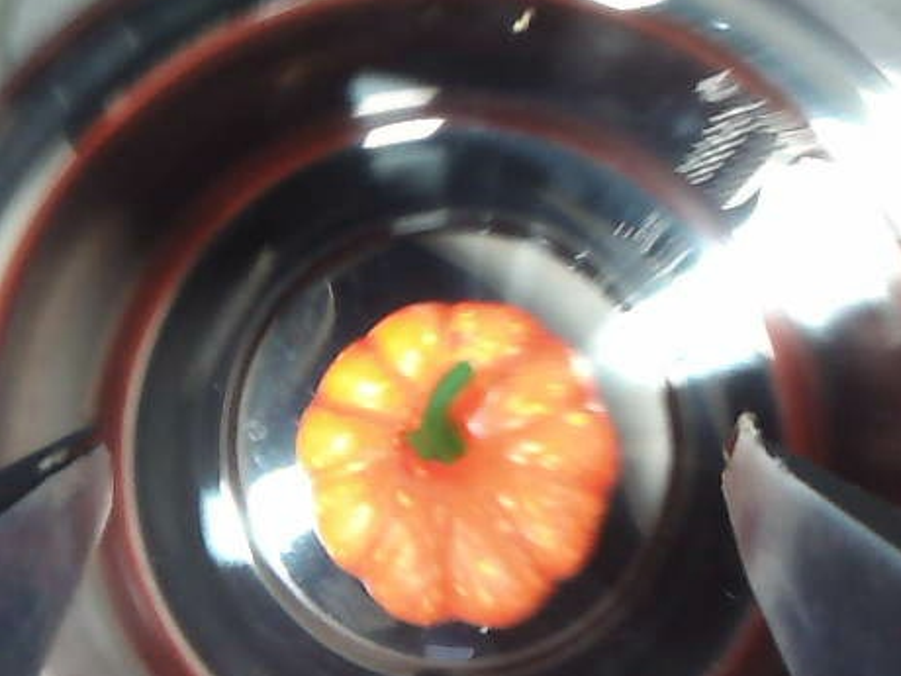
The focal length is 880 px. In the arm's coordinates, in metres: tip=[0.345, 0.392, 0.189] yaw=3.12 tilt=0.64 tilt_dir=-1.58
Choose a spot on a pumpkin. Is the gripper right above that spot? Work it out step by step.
Pumpkin: pixel (457, 463)
Where the gripper would land: (419, 473)
Gap right in the picture ≈ 0.009 m
Gap up in the picture ≈ 0.002 m
Picture right, in the arm's axes = (cos(yaw), sin(yaw)) = (cos(3.12), sin(3.12)) = (-1.000, 0.022)
Picture up, in the arm's axes = (-sin(yaw), cos(yaw)) = (-0.022, -1.000)
Move = gap right × picture right + gap up × picture up = 0.009 × (-1.000, 0.022) + 0.002 × (-0.022, -1.000) = (-0.009, -0.002) m
Target = tip + move = (0.345, 0.392) + (-0.009, -0.002) = (0.336, 0.390) m
Distance to move = √((-0.009)² + (-0.002)²) = 0.009 m
Lined up (within 0.02 m)? 0.009 < 0.02, so yes
